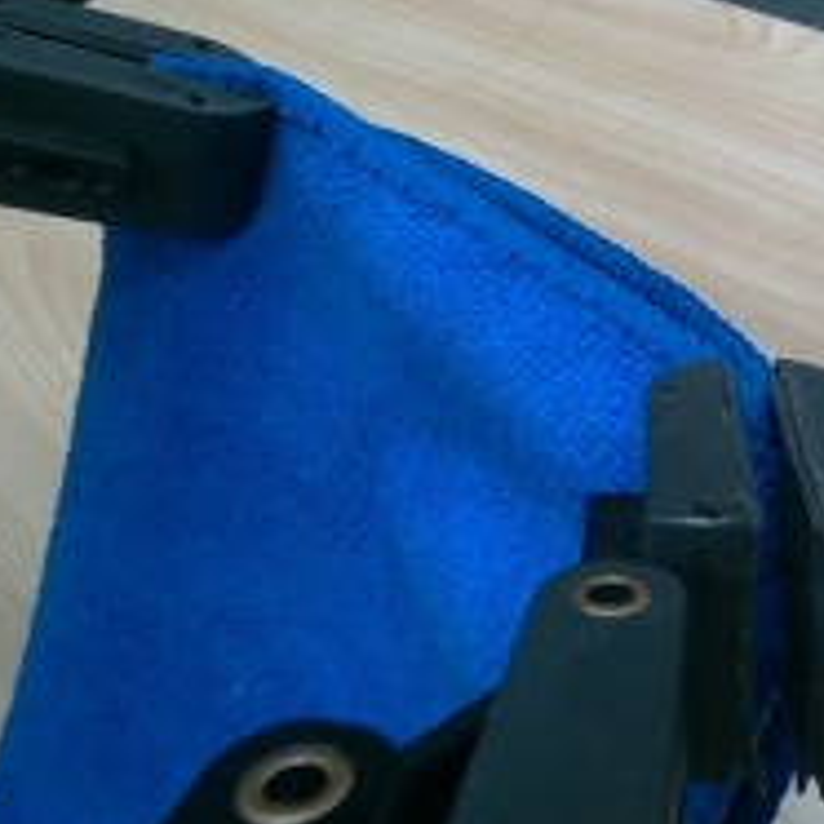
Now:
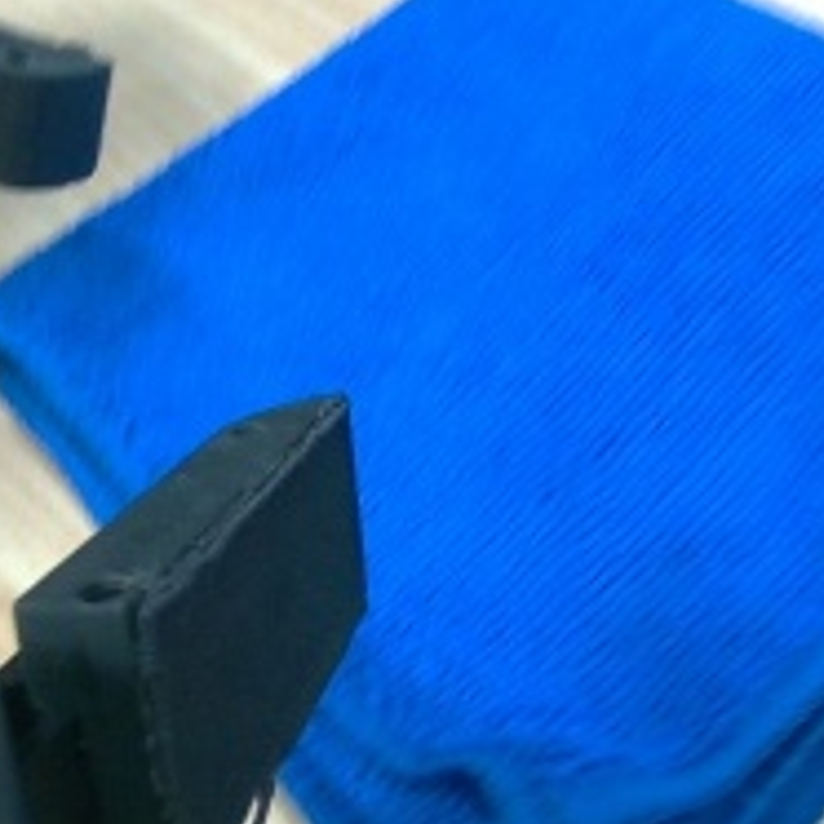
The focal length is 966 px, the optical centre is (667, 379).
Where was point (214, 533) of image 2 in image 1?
on the gripper
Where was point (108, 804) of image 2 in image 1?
on the gripper
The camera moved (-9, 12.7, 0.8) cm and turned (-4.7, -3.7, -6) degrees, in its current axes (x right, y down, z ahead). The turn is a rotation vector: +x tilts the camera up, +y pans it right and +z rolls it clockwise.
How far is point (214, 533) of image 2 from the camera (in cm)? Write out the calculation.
In image 1: it moves with the camera, so can't triangulate
Depth by eye ≈ 7.0 cm
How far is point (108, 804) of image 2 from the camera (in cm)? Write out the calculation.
In image 1: it moves with the camera, so can't triangulate
Depth by eye ≈ 6.4 cm
